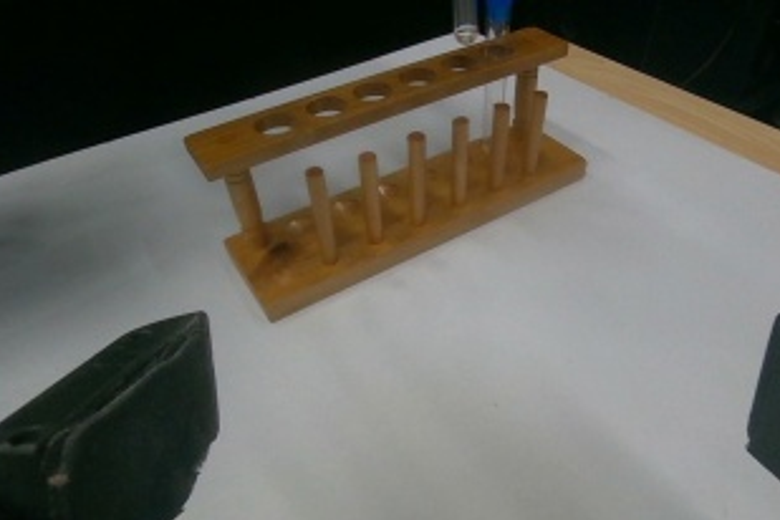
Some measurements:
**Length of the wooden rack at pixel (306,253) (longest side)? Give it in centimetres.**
19.4 cm

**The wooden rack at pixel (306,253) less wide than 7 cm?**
no

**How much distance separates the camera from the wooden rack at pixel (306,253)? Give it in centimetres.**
32.2 cm

